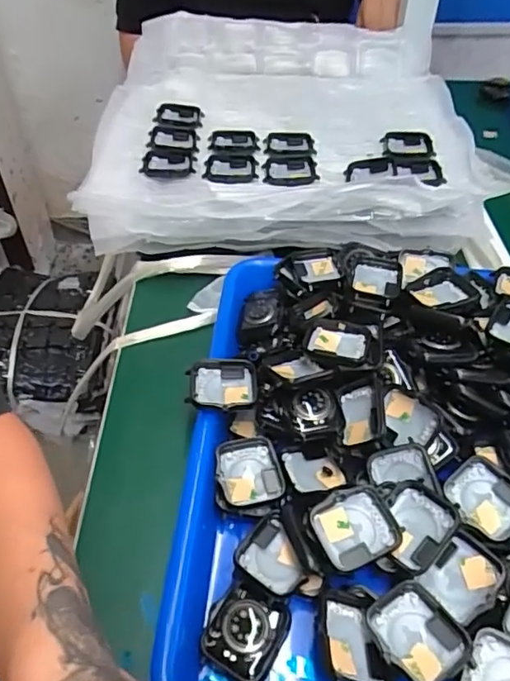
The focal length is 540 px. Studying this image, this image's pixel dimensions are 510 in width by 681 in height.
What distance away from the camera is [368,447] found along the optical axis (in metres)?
0.333

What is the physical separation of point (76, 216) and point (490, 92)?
4.037 feet

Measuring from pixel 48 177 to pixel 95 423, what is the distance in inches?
33.41

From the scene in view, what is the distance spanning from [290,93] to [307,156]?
16.8 cm

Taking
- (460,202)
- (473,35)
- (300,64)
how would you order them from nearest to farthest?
(460,202) < (300,64) < (473,35)

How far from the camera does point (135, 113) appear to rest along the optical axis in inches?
21.91

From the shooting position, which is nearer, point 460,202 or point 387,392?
point 387,392

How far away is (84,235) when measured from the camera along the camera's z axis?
167.6 centimetres

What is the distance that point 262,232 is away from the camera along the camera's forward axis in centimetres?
47.2

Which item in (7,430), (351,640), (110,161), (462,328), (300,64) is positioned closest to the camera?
(351,640)

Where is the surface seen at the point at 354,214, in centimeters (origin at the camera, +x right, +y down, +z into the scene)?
(8.3, -10.6, 45.6)

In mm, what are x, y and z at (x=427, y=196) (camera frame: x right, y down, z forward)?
(135, -113, 428)

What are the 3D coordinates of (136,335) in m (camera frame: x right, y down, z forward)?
(-0.094, -0.004, 0.429)

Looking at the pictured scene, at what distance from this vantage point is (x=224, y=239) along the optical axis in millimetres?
481

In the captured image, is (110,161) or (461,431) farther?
(110,161)

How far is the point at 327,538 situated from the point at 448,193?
0.281 metres

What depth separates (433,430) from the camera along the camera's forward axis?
338mm

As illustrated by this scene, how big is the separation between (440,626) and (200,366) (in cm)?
19.9

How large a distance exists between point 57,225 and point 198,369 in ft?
4.862

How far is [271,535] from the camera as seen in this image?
12.32 inches

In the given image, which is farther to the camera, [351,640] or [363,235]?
[363,235]

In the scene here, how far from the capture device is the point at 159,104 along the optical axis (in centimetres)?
57.0

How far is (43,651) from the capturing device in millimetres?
196
